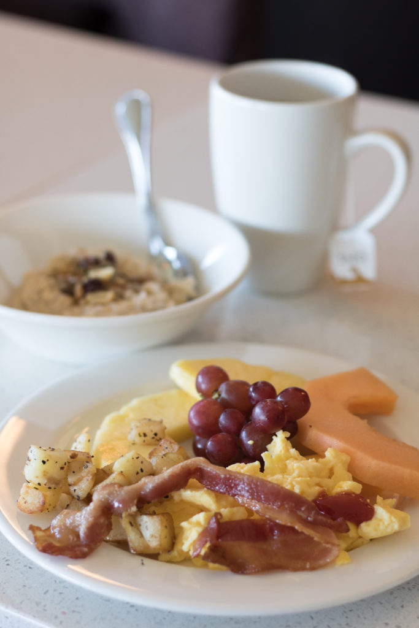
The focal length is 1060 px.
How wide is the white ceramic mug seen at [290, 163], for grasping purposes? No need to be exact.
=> About 11 cm.
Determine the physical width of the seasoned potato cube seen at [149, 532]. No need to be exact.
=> About 2 cm.
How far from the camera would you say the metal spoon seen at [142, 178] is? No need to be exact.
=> About 65 cm.
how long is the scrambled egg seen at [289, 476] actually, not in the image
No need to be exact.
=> About 10 cm.
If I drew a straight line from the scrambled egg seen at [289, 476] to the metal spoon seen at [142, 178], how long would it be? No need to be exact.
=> About 26 cm.
